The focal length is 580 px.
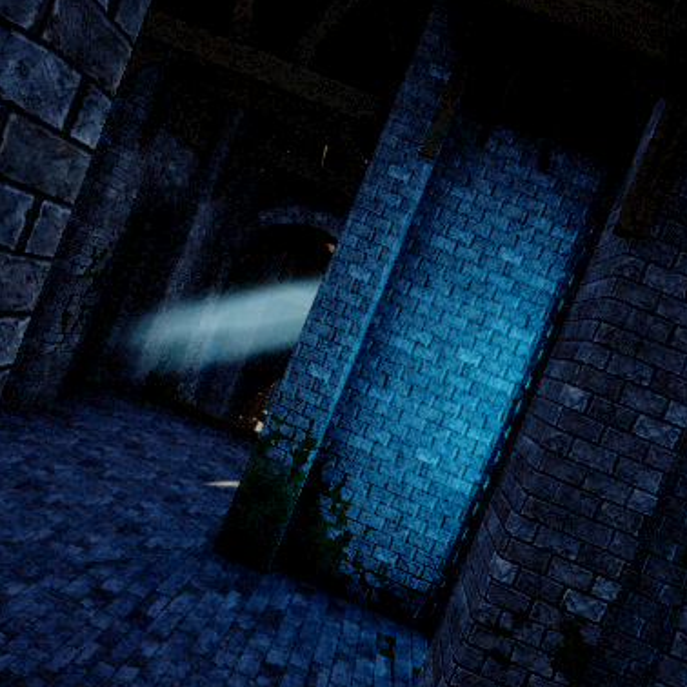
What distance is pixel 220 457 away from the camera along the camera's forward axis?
1261 cm

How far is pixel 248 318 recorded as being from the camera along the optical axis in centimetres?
2360

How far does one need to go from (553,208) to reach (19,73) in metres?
7.56

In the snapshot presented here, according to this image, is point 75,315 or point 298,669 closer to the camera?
point 298,669

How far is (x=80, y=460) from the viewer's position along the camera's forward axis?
9.70 m

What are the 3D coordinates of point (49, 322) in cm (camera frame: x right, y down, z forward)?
(-515, -37, 1059)

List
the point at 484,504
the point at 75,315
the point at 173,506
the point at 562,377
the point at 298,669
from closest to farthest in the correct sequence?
the point at 562,377 < the point at 298,669 < the point at 484,504 < the point at 173,506 < the point at 75,315

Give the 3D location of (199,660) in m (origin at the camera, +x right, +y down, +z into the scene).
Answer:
(-1.44, 3.22, 6.00)

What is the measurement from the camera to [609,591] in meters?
4.66

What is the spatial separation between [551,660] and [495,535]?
3.47ft

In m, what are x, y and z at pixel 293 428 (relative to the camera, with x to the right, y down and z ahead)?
(-0.67, 1.18, 8.19)

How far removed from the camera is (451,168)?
8.23 m

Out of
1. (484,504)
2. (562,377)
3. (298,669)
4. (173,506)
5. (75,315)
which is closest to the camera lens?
(562,377)

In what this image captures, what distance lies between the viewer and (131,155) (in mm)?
10711

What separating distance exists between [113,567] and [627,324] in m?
6.27

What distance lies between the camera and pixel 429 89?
7.97 metres

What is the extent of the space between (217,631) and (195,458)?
5583mm

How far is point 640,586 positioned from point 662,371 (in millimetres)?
2022

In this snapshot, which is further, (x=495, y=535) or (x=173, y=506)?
(x=173, y=506)

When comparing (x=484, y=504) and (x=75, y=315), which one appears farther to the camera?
(x=75, y=315)

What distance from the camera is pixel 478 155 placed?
8.18m

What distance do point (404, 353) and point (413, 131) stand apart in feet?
10.1

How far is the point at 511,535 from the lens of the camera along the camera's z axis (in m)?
4.76
